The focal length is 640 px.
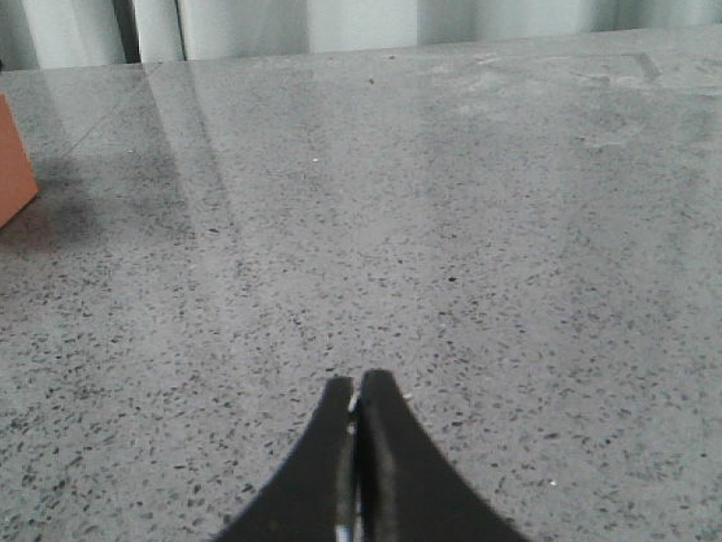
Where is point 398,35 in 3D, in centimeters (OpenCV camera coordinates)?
(3.6, -23.1, 62.4)

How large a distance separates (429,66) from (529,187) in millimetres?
254

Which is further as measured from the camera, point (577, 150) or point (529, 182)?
point (577, 150)

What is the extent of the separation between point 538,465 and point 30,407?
0.17 m

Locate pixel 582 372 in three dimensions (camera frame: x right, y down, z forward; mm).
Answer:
(75, 34, 219)

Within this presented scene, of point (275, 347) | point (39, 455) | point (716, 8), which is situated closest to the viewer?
point (39, 455)

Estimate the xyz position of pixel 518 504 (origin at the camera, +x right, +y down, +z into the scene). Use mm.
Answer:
(43, 63, 177)

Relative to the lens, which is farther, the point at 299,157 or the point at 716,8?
the point at 716,8

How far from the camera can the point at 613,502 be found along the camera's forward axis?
176mm

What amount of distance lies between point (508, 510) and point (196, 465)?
91 mm

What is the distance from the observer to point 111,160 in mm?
414

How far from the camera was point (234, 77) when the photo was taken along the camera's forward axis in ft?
1.85

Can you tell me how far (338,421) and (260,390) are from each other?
5.21 inches

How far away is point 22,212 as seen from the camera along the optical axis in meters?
0.35

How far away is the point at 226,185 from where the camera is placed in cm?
36.9

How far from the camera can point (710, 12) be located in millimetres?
615

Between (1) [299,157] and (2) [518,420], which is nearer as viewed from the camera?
(2) [518,420]

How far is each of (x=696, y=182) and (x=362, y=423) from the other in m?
0.30

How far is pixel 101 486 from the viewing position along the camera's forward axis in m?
0.19

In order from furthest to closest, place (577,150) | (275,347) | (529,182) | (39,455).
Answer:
1. (577,150)
2. (529,182)
3. (275,347)
4. (39,455)

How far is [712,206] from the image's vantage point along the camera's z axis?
0.31 m

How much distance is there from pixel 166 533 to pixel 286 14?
0.54 m

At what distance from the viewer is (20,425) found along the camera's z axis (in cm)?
21.5
